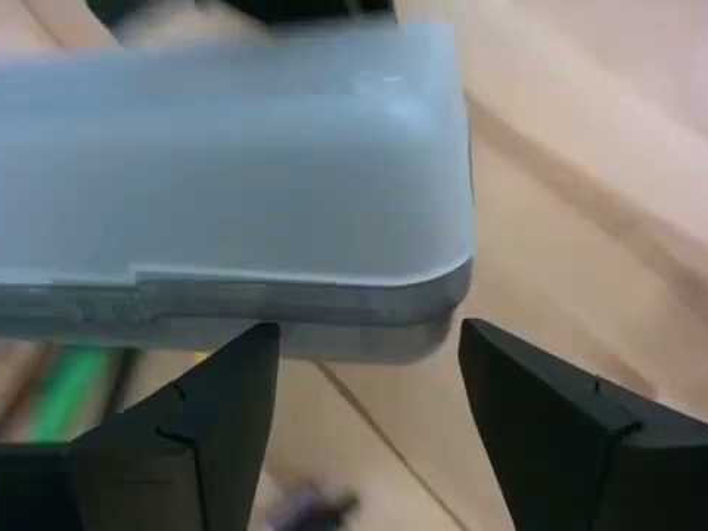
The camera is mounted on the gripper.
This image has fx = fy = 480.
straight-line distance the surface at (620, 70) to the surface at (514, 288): 4.4 in
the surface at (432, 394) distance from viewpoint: 7.6 in
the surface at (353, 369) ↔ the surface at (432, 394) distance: 1.3 in
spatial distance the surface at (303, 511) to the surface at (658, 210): 7.3 in
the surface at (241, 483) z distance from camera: 2.9 in
